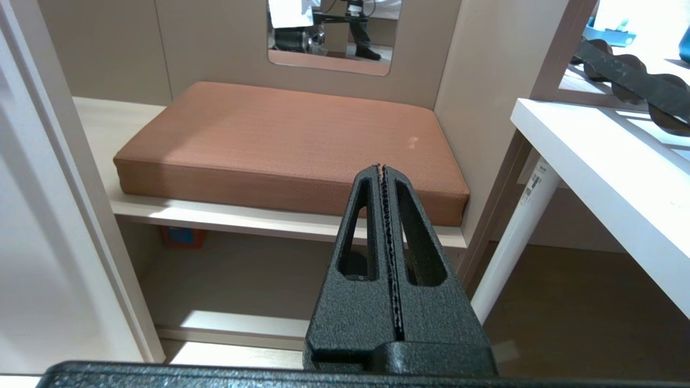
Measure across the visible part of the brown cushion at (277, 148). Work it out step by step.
Real size: about 66.8 cm
Edge pixels: (136, 134), (458, 167)
Size in pixels = sqrt((458 - 136)^2 + (167 - 134)^2) = 324 px
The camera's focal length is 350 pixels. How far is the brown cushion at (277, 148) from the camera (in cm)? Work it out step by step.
Distance from the camera = focal length * real size / size in pixels = 350 * 66.8 / 324 = 72.2 cm
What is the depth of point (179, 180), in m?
0.660
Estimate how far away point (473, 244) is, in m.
0.664
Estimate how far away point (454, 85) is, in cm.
85.1
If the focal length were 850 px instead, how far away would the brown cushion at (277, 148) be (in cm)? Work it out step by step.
Distance from the camera = focal length * real size / size in pixels = 850 * 66.8 / 324 = 175.2 cm
